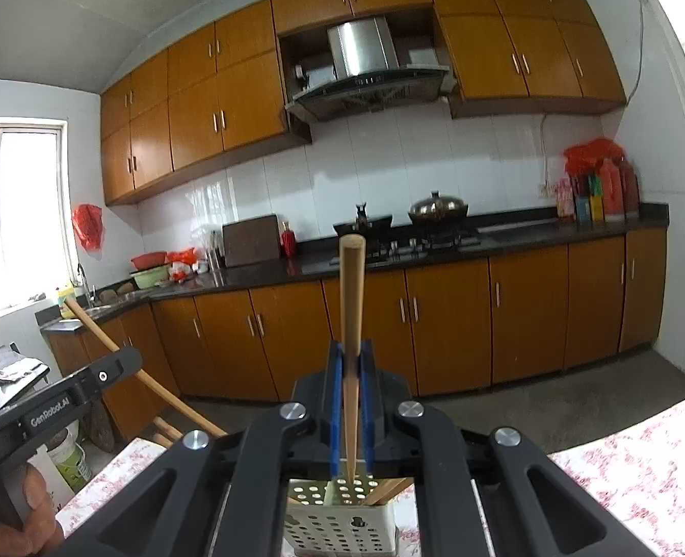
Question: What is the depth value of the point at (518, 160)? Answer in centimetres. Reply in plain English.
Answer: Roughly 161 centimeters from the viewpoint.

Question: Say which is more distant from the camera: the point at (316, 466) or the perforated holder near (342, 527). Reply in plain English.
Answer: The perforated holder near (342, 527).

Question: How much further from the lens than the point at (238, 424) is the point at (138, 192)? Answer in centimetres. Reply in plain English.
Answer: 27 centimeters, approximately.

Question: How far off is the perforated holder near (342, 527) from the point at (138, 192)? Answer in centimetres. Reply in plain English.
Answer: Estimated: 231 centimeters.

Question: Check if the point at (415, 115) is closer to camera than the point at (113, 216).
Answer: Yes

